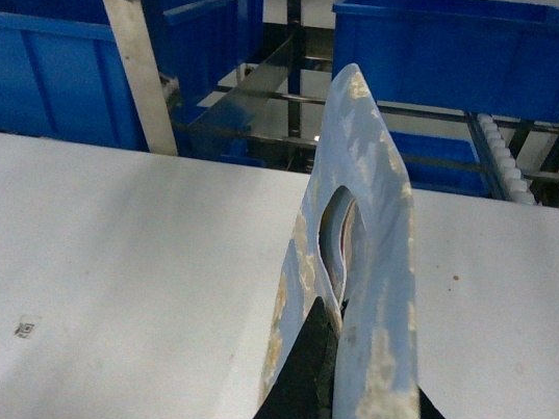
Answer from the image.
Say which is nearer to the lens: point <231, 242> or point <69, 84>. Answer in a sentence. It's point <231, 242>.
Tell me how far it is between point <289, 20> and point <168, 83>. Tell me briefly. About 67.9 cm apart.
quick q: point <445, 322> under 10 cm from the cam? No.
Length of the straight line joining point <445, 322> and point <231, 242>? Tell me briefly. Estimated: 20.7 cm.
